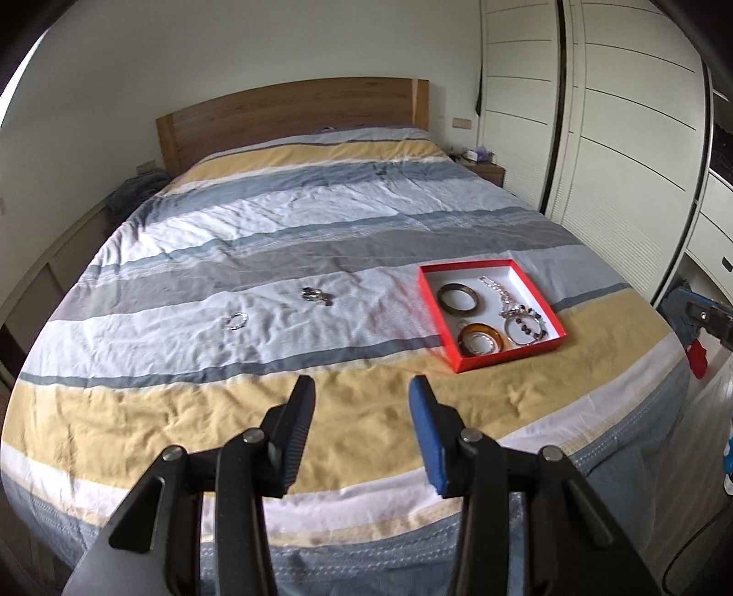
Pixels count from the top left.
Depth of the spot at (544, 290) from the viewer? 19.1 in.
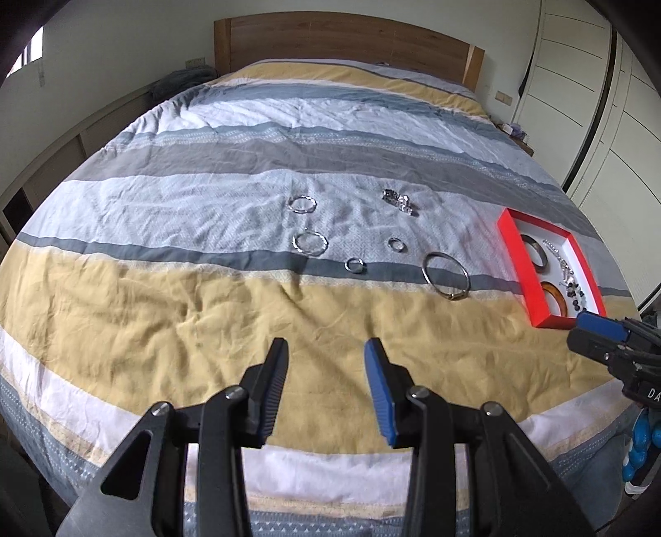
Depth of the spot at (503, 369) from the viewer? 8.1 in.
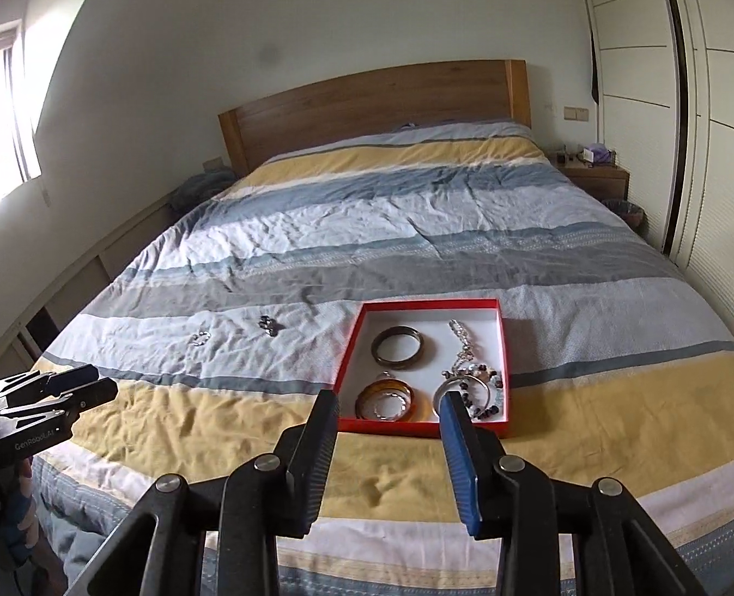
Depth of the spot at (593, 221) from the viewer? 26.9 in.
